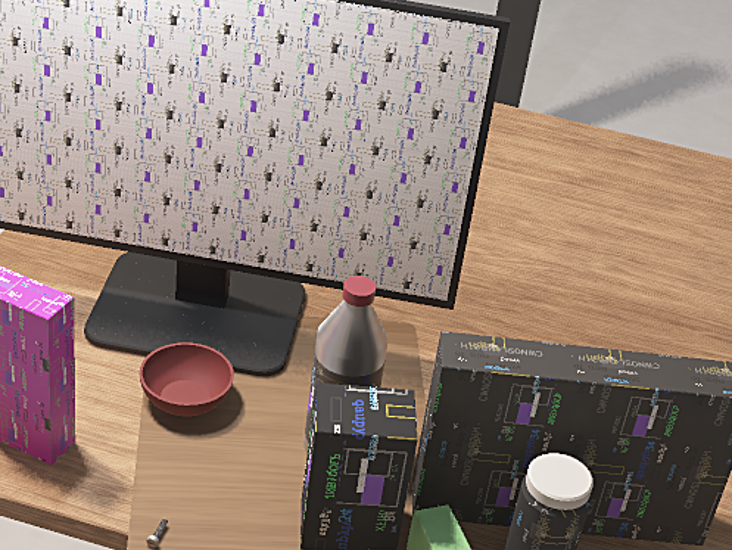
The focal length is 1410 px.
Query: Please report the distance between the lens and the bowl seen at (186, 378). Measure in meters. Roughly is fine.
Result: 1.5
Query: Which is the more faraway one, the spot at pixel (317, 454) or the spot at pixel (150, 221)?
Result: spot at pixel (150, 221)
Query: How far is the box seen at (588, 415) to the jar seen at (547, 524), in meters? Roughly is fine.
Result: 0.1
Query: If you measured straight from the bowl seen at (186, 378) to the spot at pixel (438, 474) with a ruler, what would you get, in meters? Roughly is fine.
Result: 0.3
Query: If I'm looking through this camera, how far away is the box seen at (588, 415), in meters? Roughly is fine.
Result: 1.3
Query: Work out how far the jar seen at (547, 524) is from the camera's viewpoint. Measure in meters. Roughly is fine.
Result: 1.2
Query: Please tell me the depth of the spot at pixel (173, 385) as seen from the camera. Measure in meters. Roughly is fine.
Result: 1.5
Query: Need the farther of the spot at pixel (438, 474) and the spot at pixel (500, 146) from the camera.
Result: spot at pixel (500, 146)
